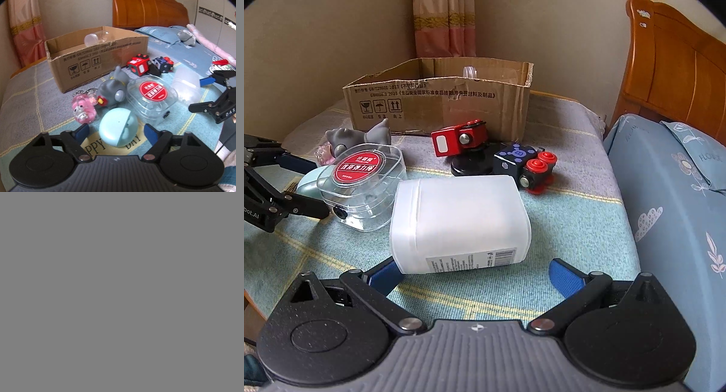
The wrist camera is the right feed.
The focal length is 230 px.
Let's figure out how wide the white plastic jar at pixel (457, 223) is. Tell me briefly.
Best guess: 80 mm.
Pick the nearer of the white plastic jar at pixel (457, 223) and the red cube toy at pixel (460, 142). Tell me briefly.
Looks like the white plastic jar.
